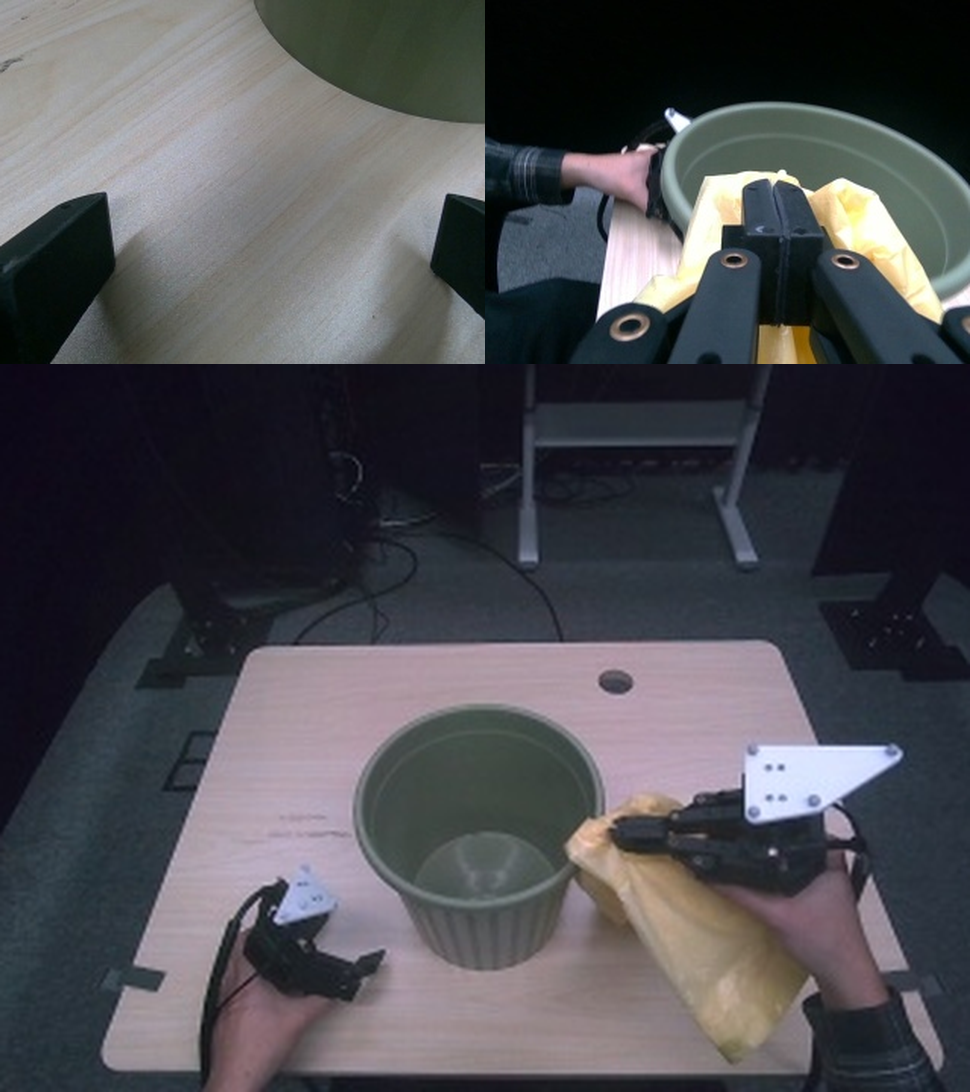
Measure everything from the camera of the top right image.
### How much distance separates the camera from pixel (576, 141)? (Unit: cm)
Maybe 134.1 cm.

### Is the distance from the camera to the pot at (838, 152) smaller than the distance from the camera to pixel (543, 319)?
Yes

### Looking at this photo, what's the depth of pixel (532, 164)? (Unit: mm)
It's 413 mm away.

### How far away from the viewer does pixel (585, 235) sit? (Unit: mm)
The camera is 1298 mm from pixel (585, 235).

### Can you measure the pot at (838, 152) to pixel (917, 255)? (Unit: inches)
Approximately 4.8 in.

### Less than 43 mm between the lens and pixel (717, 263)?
No

